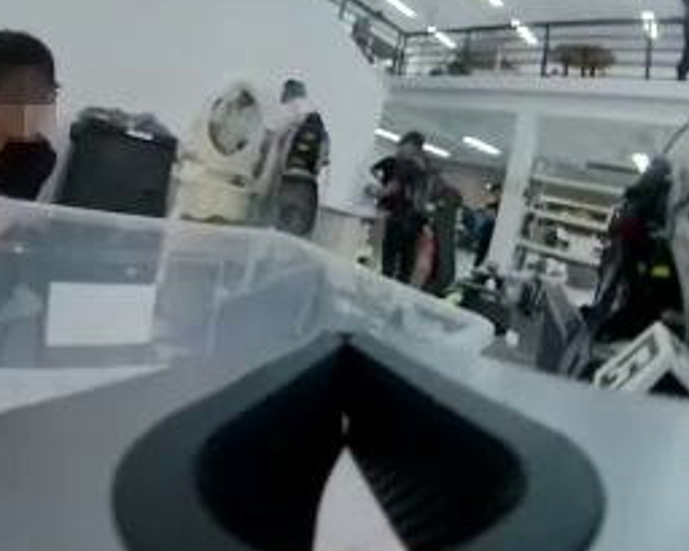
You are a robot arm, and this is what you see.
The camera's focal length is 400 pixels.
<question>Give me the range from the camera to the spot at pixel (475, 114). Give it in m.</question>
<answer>5.167 metres or so.</answer>
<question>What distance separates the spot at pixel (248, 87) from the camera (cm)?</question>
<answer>It's about 291.9 centimetres away.</answer>
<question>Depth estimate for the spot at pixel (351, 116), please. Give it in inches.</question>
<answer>It's 153.0 inches away.</answer>
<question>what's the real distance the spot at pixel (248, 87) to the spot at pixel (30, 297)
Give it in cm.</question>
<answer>Looks like 290.9 centimetres.</answer>
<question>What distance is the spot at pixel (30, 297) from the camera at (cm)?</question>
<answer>Somewhere near 46.7 centimetres.</answer>
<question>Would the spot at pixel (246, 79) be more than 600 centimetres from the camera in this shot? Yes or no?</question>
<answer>No</answer>
